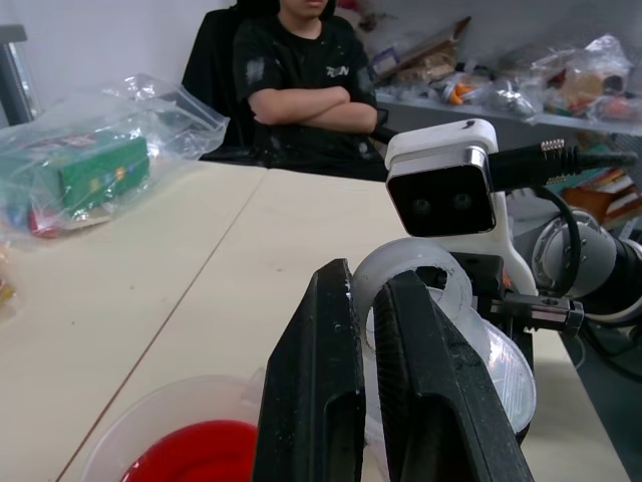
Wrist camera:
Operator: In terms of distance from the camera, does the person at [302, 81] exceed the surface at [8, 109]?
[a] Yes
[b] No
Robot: [a]
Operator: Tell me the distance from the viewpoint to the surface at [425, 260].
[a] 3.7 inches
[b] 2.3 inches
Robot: [a]
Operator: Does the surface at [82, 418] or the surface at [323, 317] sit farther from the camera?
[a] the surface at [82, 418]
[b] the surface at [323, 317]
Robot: [a]
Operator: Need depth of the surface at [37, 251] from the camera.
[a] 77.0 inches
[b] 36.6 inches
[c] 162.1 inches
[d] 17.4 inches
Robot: [d]
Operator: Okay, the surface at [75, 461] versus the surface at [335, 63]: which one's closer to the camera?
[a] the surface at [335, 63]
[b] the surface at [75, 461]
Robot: [b]
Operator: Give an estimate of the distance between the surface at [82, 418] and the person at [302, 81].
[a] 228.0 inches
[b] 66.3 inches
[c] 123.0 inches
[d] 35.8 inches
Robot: [d]
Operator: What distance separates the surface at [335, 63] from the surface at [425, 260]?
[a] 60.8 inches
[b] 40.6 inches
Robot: [b]
